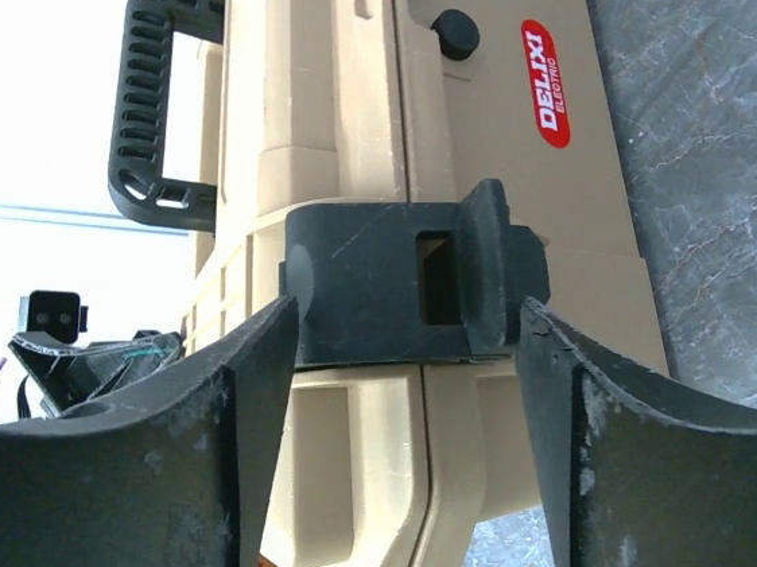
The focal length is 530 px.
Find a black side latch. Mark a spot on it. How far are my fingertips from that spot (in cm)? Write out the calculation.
Where the fingertips would meet: at (402, 310), depth: about 14.9 cm
Black side latch: at (395, 283), depth: about 15.7 cm
Forward = object depth - fingertip depth = 15.7 - 14.9 = 0.8 cm
Right of the fingertips: about -0.2 cm
Down from the fingertips: about -0.7 cm
Total distance = sqrt(forward^2 + right^2 + down^2) = sqrt(0.8^2 + (-0.2)^2 + (-0.7)^2) = 1.1 cm
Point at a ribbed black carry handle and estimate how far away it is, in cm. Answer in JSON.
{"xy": [165, 7], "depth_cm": 28.0}
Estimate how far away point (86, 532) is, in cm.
5.8
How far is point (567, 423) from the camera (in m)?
0.10
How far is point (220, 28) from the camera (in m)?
0.30
